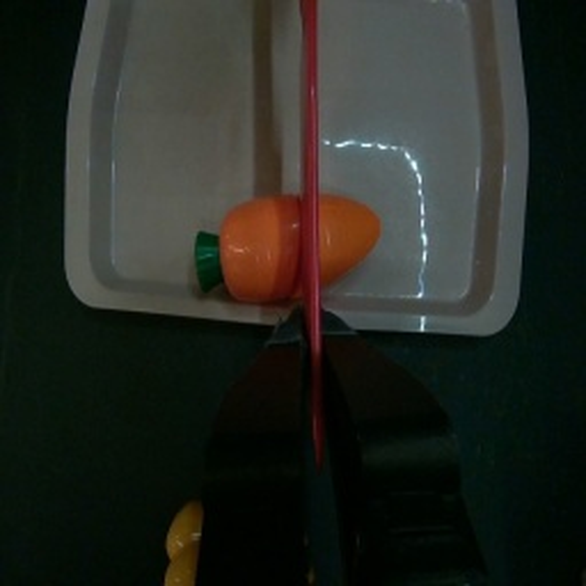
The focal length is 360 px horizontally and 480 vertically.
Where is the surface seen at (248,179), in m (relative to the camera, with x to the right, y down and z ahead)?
(-0.022, -0.039, 0.168)

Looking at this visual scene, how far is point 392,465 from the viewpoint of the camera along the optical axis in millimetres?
72

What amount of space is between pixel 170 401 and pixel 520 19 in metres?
0.22

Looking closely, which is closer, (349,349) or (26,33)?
(349,349)

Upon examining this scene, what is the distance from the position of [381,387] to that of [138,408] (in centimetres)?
11.4

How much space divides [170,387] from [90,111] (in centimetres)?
10.1

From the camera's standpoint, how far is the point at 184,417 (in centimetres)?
15.6

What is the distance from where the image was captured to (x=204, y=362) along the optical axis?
6.24 inches

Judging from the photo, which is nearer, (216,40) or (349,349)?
(349,349)

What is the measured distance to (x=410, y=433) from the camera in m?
0.07

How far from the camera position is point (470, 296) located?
0.16 m

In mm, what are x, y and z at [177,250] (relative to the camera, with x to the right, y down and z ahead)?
(-53, -14, 163)

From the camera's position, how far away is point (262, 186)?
168 mm

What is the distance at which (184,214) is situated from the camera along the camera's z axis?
0.17m

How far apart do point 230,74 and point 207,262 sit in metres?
0.08

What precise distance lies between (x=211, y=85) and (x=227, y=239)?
0.07m

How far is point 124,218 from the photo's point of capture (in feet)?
0.54

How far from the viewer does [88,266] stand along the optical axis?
154 mm

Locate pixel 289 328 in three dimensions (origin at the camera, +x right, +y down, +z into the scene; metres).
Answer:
(-0.002, 0.009, 0.121)

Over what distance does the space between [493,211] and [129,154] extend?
17.1cm
